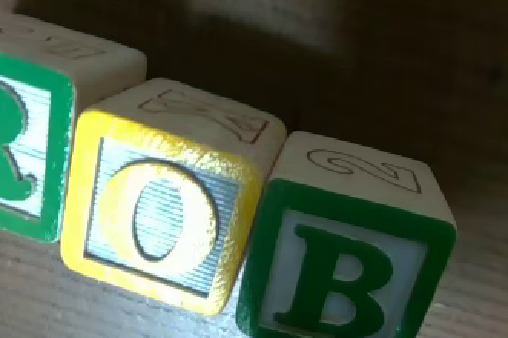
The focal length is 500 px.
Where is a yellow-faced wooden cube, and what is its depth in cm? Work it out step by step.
Pixel: (175, 148)
Edge pixels: (72, 157), (252, 220)
Size in the image = sqrt((252 - 72)^2 + (220 - 157)^2) = 191 px
Actual size ≈ 3.0 cm
Depth = focal length * actual size / size in the image = 500 * 3.0 / 191 = 7.9 cm
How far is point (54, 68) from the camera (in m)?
0.074
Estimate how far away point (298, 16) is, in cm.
9.4
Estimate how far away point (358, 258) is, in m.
0.078
